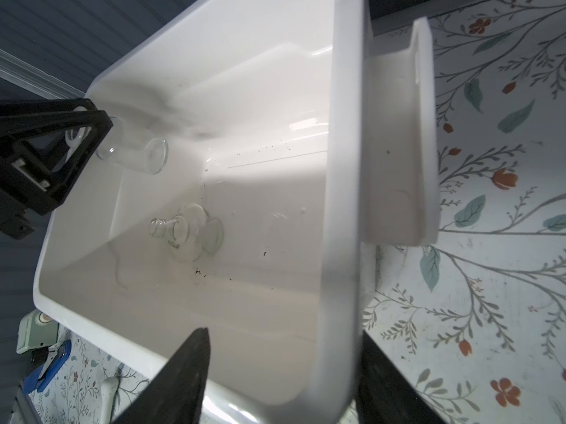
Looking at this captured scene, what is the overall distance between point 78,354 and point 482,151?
2.475 ft

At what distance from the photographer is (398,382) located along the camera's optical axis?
0.221ft

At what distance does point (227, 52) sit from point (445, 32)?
224mm

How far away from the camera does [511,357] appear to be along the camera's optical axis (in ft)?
0.582

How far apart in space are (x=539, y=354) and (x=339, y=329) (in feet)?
0.640

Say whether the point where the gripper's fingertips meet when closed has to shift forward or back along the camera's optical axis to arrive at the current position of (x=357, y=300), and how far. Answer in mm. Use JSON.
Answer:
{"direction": "back", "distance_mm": 18}

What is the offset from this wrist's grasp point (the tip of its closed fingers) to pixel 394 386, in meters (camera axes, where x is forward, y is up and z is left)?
(-0.029, 0.004, -0.033)

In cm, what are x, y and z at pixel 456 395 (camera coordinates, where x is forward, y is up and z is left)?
(18.9, -13.3, -13.4)

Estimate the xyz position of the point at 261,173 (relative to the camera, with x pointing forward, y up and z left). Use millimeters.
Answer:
(321, 49, 30)

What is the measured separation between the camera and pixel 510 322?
18.1 centimetres

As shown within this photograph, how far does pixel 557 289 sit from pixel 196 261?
36.1cm

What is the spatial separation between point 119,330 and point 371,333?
20.4cm

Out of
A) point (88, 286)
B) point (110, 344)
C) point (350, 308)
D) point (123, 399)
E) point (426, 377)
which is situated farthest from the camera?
point (123, 399)

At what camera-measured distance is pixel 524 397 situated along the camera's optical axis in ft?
0.561

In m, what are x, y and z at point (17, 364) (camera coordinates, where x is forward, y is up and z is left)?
(0.625, -0.381, 0.705)

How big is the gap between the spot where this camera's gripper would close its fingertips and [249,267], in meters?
0.208

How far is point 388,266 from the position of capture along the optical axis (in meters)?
0.230

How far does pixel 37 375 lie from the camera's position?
1.739ft

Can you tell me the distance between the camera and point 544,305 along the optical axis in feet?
0.570

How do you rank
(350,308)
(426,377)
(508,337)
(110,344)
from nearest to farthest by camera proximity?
(350,308)
(110,344)
(508,337)
(426,377)

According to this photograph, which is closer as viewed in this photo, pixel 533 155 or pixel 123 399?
pixel 533 155

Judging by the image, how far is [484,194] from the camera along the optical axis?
20.3cm

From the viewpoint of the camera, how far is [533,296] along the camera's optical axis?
0.177 meters

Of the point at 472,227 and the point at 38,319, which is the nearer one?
the point at 472,227

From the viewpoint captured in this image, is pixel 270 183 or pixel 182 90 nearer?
pixel 182 90

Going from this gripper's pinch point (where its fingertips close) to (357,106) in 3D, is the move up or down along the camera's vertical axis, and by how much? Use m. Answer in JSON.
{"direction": "up", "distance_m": 0.085}

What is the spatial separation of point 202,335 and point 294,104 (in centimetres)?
22.5
